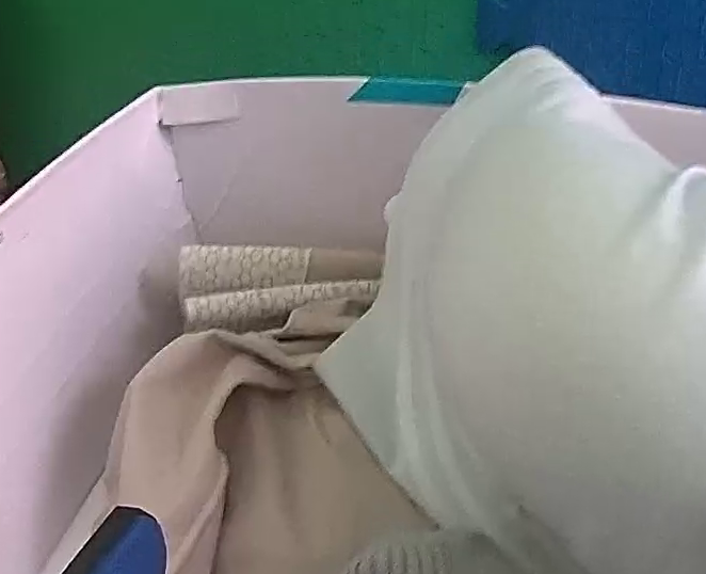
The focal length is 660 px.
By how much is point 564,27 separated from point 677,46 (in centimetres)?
7.8

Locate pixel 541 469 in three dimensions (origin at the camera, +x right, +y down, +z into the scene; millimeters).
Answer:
(41, 40, 136)

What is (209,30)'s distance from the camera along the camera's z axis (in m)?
0.51

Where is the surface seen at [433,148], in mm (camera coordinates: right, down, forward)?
(24, -42, 193)

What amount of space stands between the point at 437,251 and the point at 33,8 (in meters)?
0.58

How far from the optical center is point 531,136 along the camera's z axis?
0.15 metres

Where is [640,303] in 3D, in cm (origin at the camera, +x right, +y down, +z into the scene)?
(5.5, 0.3, 11.8)

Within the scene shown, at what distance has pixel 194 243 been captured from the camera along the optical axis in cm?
28.9

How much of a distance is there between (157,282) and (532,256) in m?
0.18

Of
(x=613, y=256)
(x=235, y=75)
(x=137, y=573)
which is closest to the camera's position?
(x=137, y=573)

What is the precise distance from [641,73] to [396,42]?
17.8cm

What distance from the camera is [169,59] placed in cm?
54.1

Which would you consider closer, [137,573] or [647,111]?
[137,573]

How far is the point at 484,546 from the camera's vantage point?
155 millimetres

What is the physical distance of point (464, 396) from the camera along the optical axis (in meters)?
0.15

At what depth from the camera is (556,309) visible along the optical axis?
0.13m

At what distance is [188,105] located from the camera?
0.830 ft

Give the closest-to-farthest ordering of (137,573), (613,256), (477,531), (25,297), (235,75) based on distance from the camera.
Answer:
(137,573)
(613,256)
(477,531)
(25,297)
(235,75)

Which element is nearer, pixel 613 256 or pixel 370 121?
pixel 613 256

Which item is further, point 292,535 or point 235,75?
point 235,75

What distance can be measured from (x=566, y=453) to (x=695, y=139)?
11.8 centimetres

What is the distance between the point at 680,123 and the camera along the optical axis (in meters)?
0.18

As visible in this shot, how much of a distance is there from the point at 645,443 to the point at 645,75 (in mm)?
364
